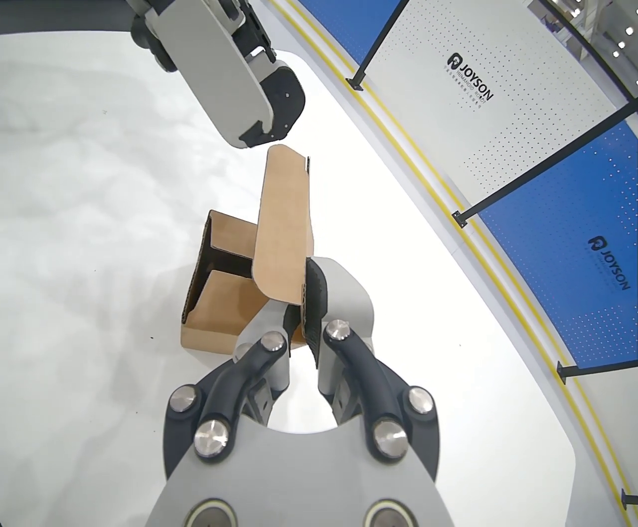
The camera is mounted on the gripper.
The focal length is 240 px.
**Measure how much further back the point at x=97, y=202 is relative to the point at x=86, y=381. Measure in metres.**
0.05 meters

**Figure out the depth difference between the point at x=484, y=246 and the closer point at x=514, y=173
Measure in metres.**
0.34 meters

**which of the point at x=267, y=238 and the point at x=557, y=390 does the camera see from farther away**
The point at x=557, y=390

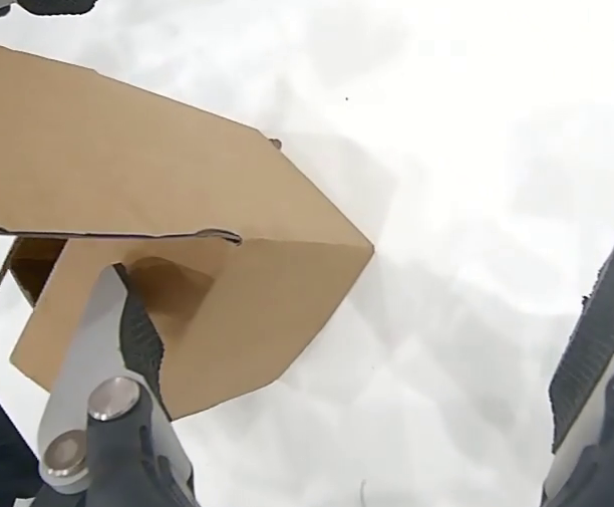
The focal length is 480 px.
**Measure how much further back the point at x=231, y=94 is relative to the point at x=463, y=54. Measure in metres.**
0.07 meters

**Figure out the depth difference between the point at x=342, y=146 and the closer point at x=125, y=434
Measure in metres.**
0.13 meters

**which of the point at x=389, y=132 and the point at x=587, y=6 does the camera see from farther away**
The point at x=389, y=132

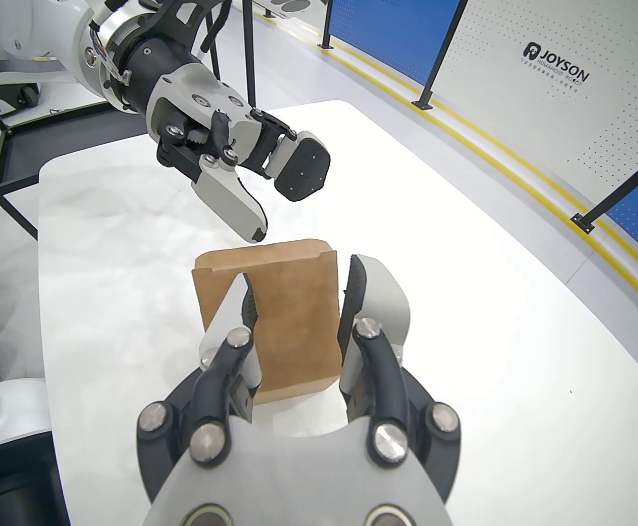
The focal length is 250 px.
**Measure how much further back the point at x=520, y=108 is relative to the point at x=165, y=229. Measure in metres.**
1.23 meters

**Figure out the depth difference between the point at x=364, y=73 and the closer point at x=364, y=382
Measure in metres.**
2.08 meters

**which of the point at x=268, y=309 and the point at x=98, y=431 does the camera see from farther away**
The point at x=98, y=431

